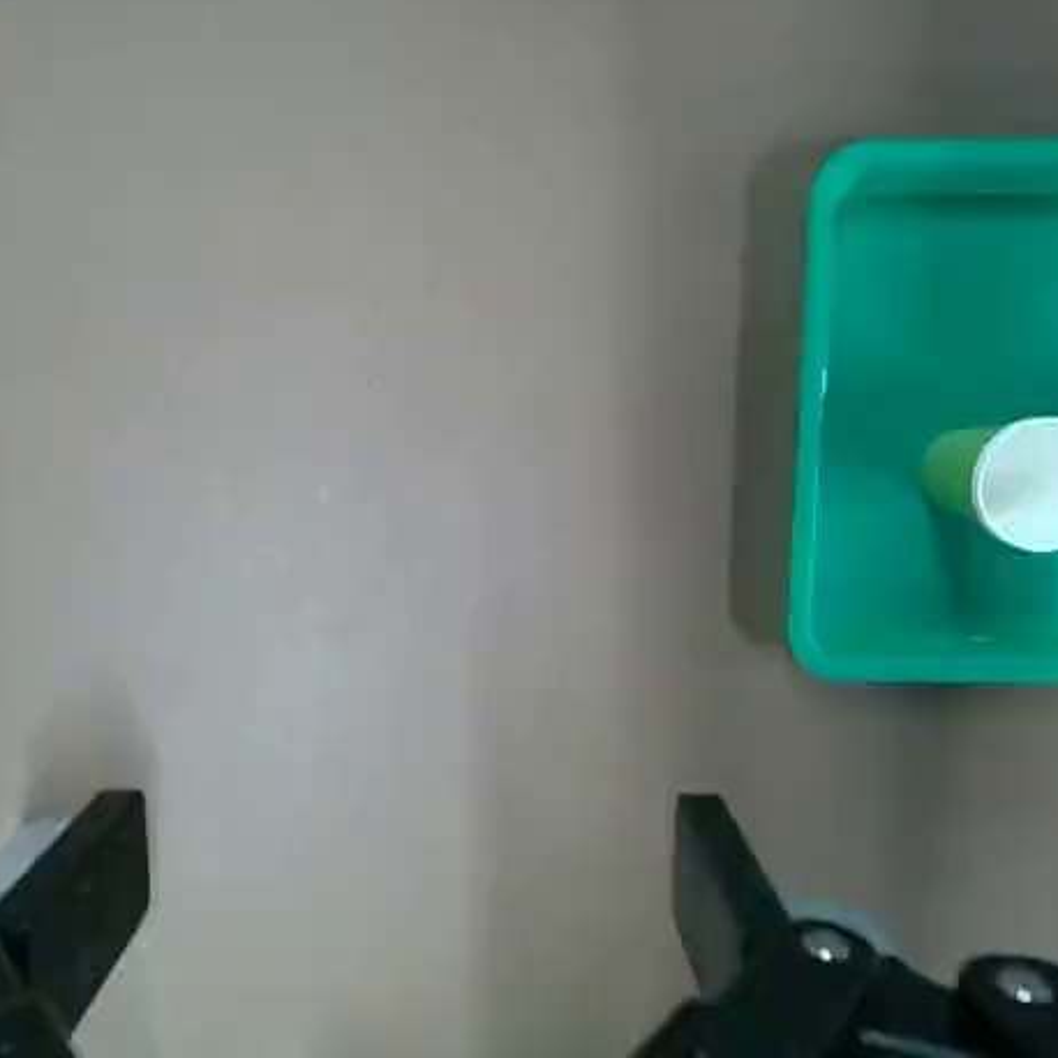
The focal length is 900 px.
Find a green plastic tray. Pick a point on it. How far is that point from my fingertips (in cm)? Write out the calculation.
Where the fingertips would meet: pixel (416, 807), depth ≈ 15.6 cm
Green plastic tray: pixel (996, 282), depth ≈ 55.9 cm
Forward = object depth - fingertip depth = 55.9 - 15.6 = 40.3 cm
Right of the fingertips ≈ 34.3 cm
Down from the fingertips ≈ -19.8 cm
Total distance = sqrt(forward^2 + right^2 + down^2) = sqrt(40.3^2 + 34.3^2 + (-19.8)^2) = 56.5 cm
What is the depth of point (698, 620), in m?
0.60
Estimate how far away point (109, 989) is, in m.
0.65
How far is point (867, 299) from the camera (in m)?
0.56
